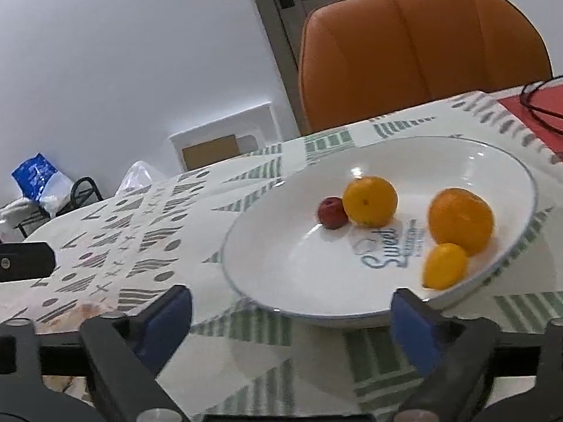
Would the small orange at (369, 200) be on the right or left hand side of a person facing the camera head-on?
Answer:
left
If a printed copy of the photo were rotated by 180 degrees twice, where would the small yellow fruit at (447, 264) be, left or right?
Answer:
right
